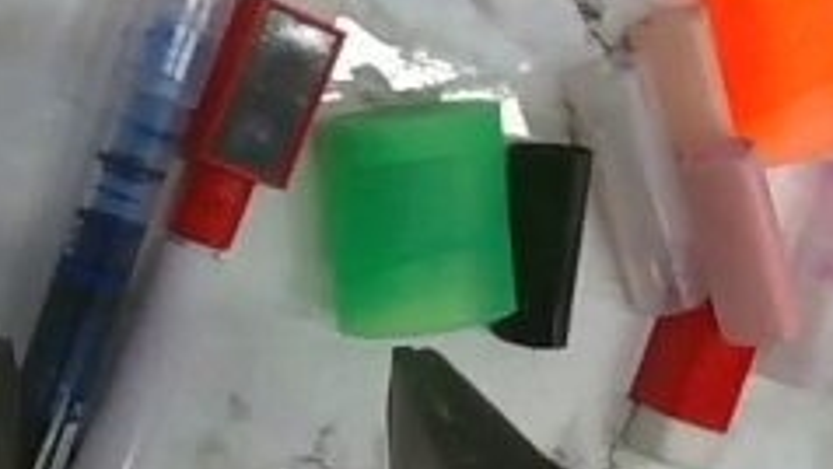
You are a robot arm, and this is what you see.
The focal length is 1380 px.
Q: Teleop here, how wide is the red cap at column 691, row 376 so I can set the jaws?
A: 1.6 cm
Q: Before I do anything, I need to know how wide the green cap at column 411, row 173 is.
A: 2.6 cm
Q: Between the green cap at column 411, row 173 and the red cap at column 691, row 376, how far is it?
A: 6.3 cm
